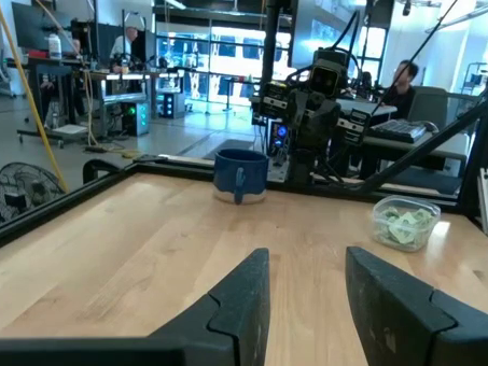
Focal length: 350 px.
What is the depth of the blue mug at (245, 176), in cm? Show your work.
True size ≈ 9.6 cm
Edge pixels: (215, 175), (266, 178)
Size in the image = √((266 - 215)² + (178 - 175)²) = 51 px
Depth = focal length · true size / size in the image = 350 · 9.6 / 51 = 65.9 cm
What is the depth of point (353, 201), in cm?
74.2
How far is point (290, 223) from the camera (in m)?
0.603
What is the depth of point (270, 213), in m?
0.631
